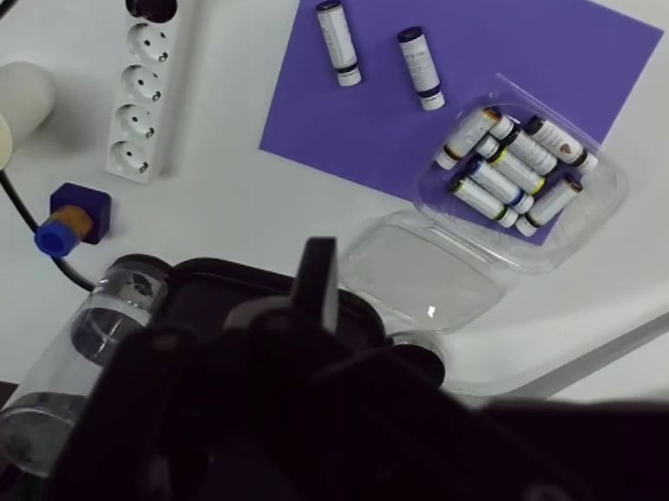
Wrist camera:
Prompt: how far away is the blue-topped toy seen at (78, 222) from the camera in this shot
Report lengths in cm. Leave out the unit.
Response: 67.8

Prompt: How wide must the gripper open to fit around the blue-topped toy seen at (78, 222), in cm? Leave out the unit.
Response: 5.9

